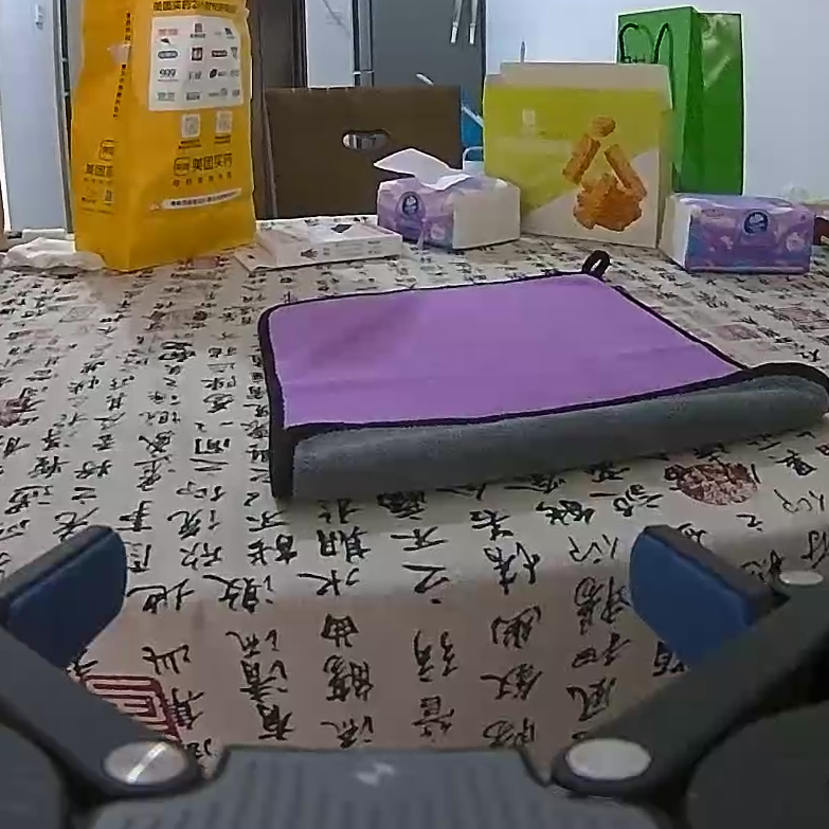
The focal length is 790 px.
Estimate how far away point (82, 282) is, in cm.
73.6
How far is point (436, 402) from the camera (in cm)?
43.3
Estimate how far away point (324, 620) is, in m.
0.276
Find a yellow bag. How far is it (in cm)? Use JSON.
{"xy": [163, 184], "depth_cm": 75.5}
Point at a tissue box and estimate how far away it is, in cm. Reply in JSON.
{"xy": [446, 208], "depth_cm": 79.7}
